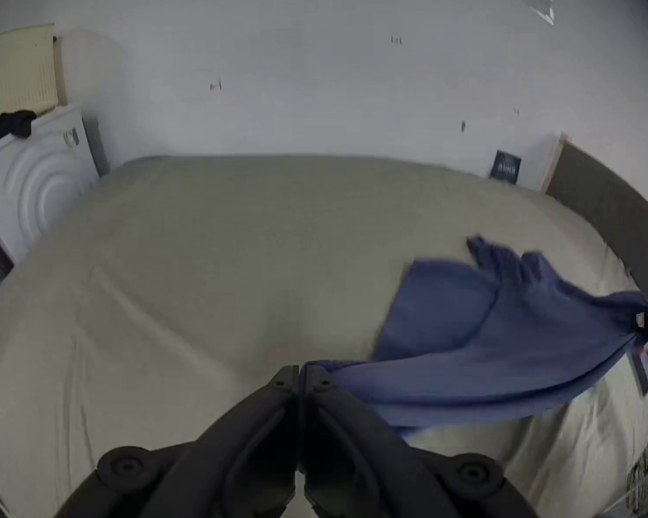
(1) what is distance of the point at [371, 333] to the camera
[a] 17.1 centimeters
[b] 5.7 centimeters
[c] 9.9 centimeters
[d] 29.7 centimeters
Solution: [d] 29.7 centimeters
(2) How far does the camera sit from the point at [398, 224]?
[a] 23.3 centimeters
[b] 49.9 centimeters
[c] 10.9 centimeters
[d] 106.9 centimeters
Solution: [b] 49.9 centimeters
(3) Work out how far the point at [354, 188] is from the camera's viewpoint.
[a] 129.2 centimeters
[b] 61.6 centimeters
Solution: [b] 61.6 centimeters
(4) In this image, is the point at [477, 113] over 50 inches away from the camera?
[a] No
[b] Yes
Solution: [a] No
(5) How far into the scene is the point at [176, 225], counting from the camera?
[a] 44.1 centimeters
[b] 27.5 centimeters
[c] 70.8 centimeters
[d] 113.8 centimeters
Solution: [a] 44.1 centimeters
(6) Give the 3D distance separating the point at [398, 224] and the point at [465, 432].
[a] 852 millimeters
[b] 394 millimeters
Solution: [b] 394 millimeters
